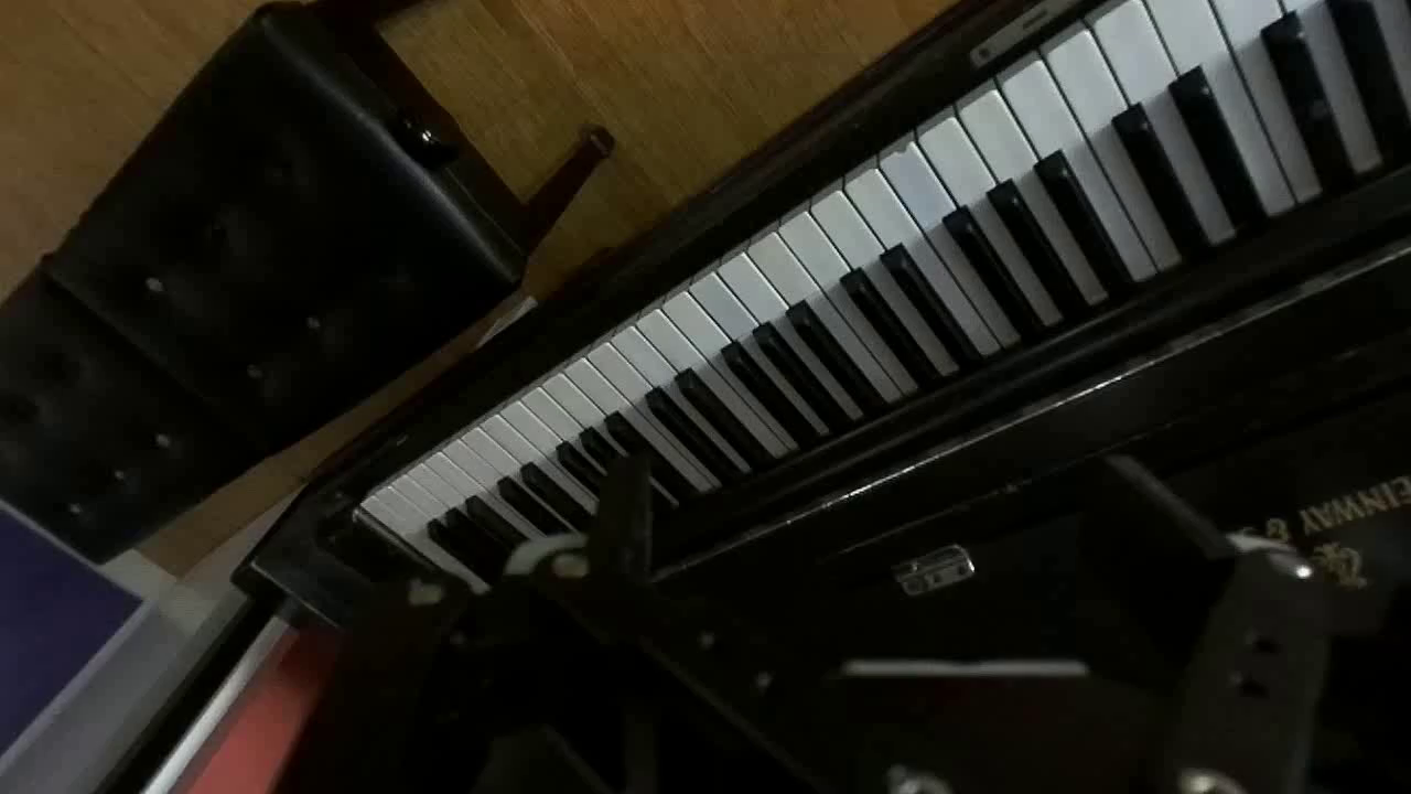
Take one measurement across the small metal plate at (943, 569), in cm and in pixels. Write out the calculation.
True size ≈ 5.1 cm
Edge pixels: (900, 584), (969, 558)
Size in the image = √((969 − 900)² + (584 − 558)²) = 74 px
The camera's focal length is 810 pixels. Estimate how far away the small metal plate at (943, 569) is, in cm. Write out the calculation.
Distance = focal length × true size ÷ size in the image = 810 × 5.1 ÷ 74 = 55.8 cm
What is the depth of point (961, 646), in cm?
58.5
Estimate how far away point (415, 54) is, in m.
1.177
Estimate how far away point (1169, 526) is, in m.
0.131
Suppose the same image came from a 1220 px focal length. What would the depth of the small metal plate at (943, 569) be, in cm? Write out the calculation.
Distance = focal length × true size ÷ size in the image = 1220 × 5.1 ÷ 74 = 84.1 cm
